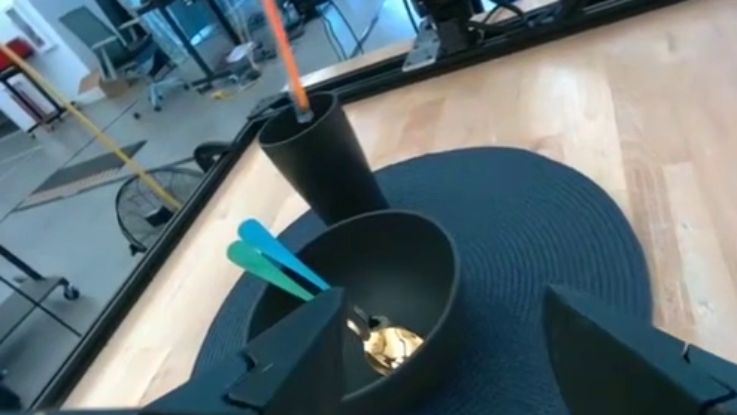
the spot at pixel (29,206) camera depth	461.5 cm
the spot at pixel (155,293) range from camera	57.1 cm
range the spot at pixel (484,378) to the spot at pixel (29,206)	538.0 cm
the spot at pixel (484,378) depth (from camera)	29.5 cm
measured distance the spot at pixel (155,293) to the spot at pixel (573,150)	47.9 cm
